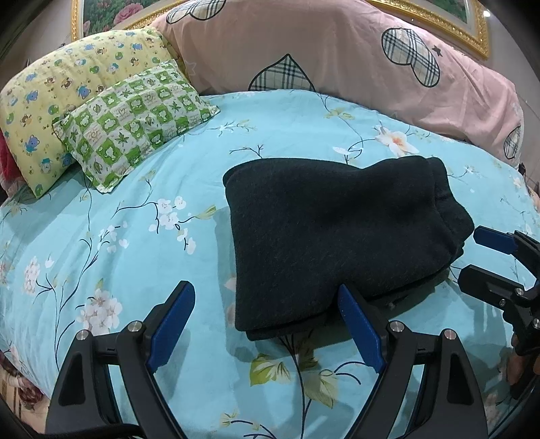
Report the depth value at the point at 253,274.
about 12.2 centimetres
Report the depth value at the point at 105,220.
about 22.4 centimetres
Report the depth value at the point at 223,294.
about 16.6 centimetres
Report the depth value at the point at 258,111.
about 42.3 centimetres
Report the depth value at the point at 356,138.
about 36.5 centimetres
Report the depth value at the point at 437,182.
about 15.2 centimetres
Need depth of the point at 177,385 from the camera.
about 11.1 centimetres
